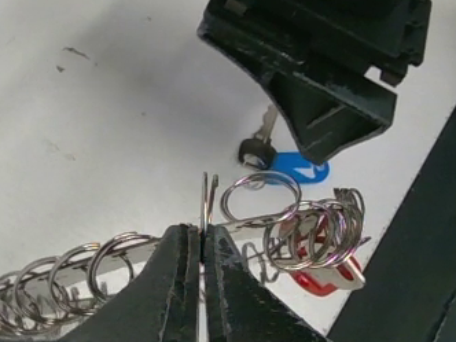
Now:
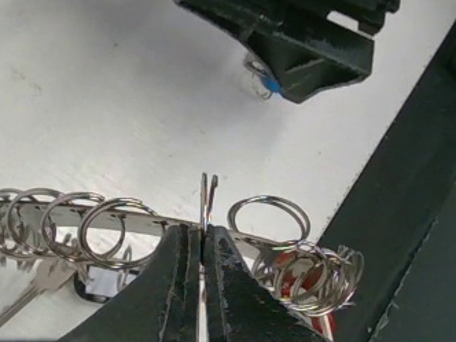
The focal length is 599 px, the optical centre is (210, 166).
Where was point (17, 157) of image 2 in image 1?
[53, 224]
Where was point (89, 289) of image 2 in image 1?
out of view
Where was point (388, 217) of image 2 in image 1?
[419, 269]
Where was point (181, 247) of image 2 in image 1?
on the gripper
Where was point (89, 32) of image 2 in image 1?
[119, 103]
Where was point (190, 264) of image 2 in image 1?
on the gripper
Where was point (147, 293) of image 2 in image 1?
on the gripper
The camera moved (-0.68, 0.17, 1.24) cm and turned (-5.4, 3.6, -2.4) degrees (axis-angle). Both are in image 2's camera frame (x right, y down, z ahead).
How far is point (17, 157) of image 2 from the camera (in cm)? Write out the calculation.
Same point in image 1: (53, 224)
Lens distortion: small
Corrected for the turn = (53, 224) rotated by (5.4, -3.6, 2.4) degrees = (12, 160)
Parallax in x = 12 - 17 = -5 px, too small to triangulate
Estimated depth ~ 32.6 cm
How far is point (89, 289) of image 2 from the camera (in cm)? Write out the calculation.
Same point in image 1: out of view, so can't triangulate
Estimated depth ~ 31.9 cm
